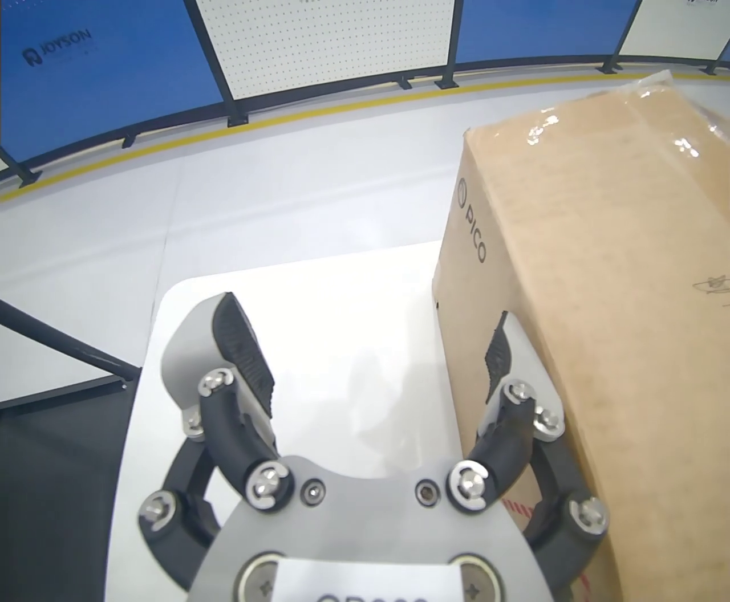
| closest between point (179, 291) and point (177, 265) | Point (179, 291) |
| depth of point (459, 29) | 1620 mm |
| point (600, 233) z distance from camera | 109 mm |
